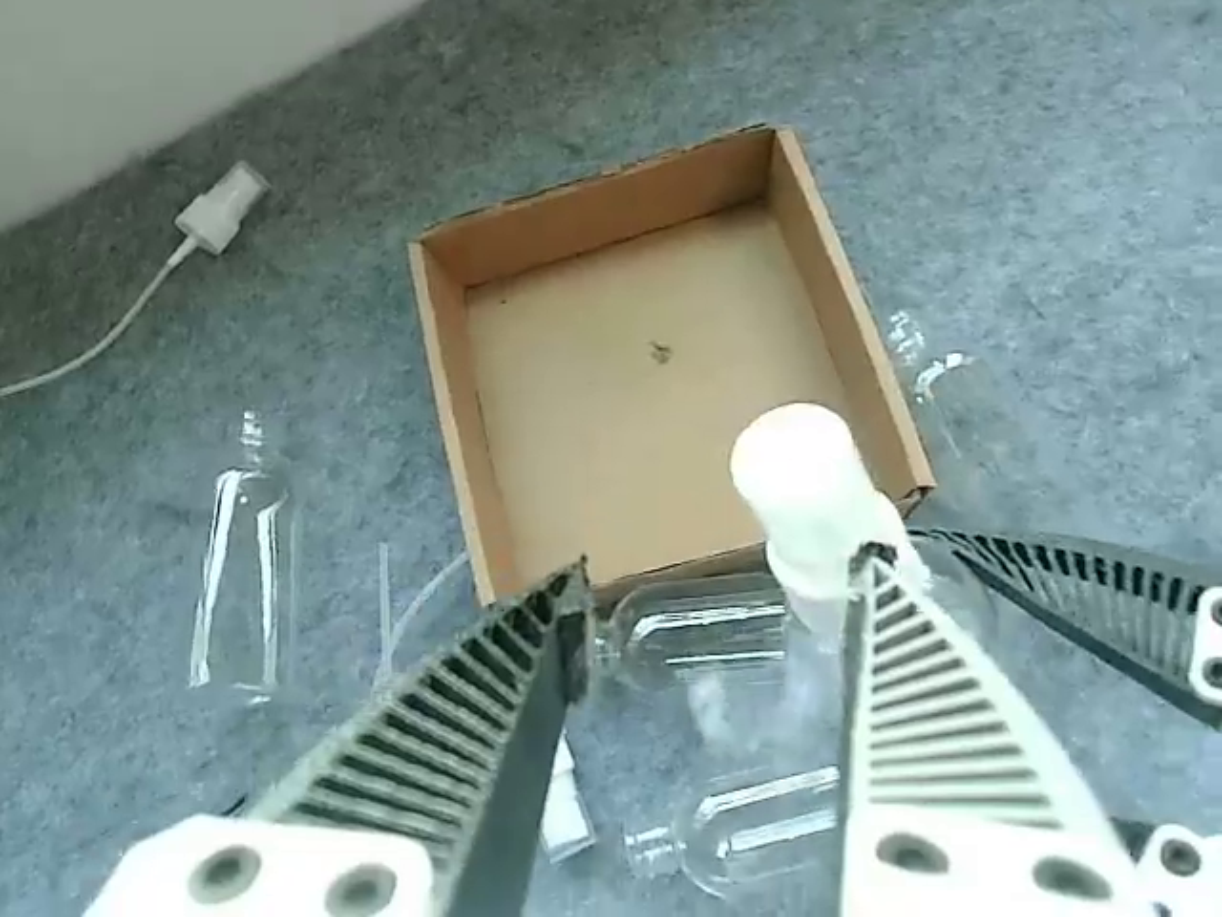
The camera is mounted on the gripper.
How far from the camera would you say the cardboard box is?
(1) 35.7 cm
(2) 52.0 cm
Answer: 1
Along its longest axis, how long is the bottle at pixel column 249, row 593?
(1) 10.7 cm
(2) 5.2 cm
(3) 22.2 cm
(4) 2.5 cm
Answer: 1
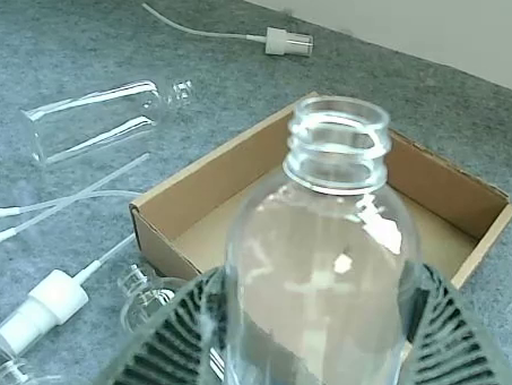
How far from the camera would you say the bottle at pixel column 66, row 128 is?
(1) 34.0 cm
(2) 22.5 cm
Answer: 1
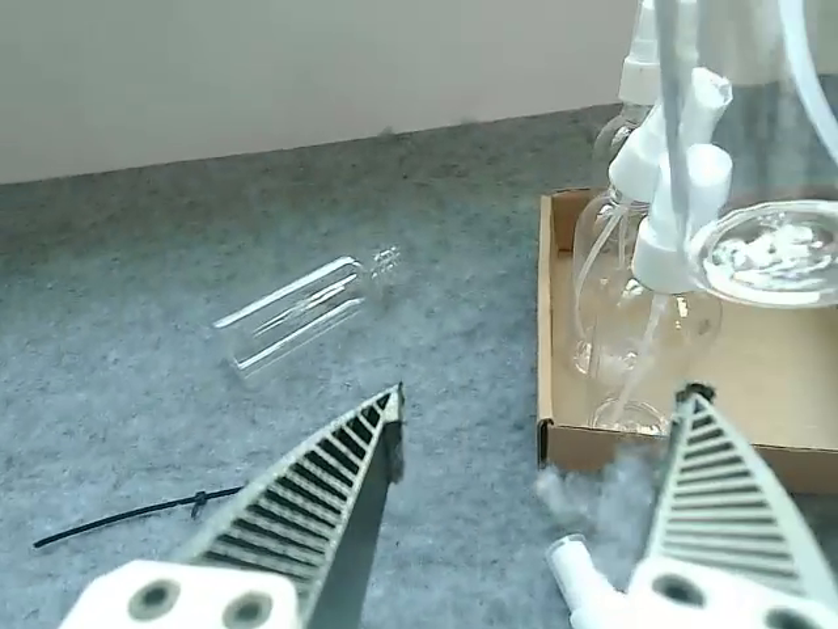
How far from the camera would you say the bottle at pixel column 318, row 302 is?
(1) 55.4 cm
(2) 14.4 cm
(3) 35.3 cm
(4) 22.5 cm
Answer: 3
